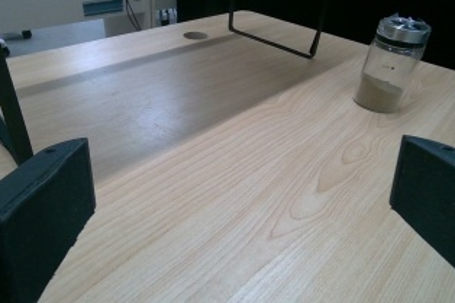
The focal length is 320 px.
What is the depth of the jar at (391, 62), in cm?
41.8
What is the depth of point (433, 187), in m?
0.085
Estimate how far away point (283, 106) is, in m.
0.459
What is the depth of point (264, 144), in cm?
37.7
